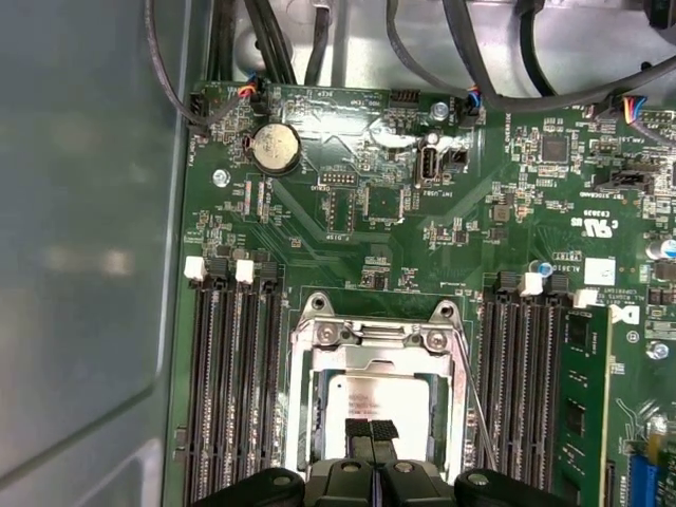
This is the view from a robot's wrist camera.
more distant: point <498, 390> or point <113, 184>	point <498, 390>
